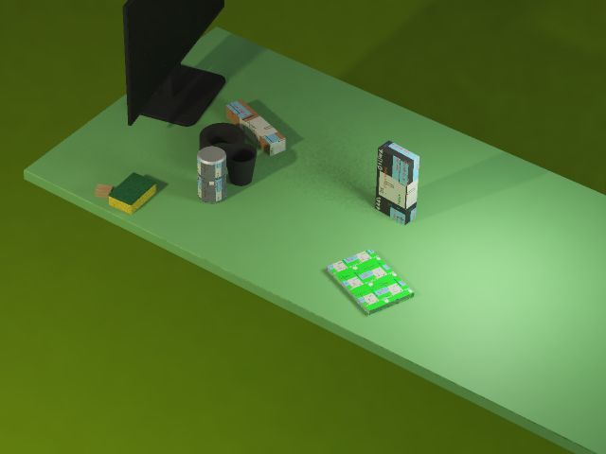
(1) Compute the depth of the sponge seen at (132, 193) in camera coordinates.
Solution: 4.87 meters
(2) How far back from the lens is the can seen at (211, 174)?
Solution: 4.83 meters
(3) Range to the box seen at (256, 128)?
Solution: 5.05 meters
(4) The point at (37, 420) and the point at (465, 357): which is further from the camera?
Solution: the point at (37, 420)
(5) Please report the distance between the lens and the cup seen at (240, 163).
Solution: 4.89 meters
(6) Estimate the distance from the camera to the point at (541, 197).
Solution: 4.93 meters
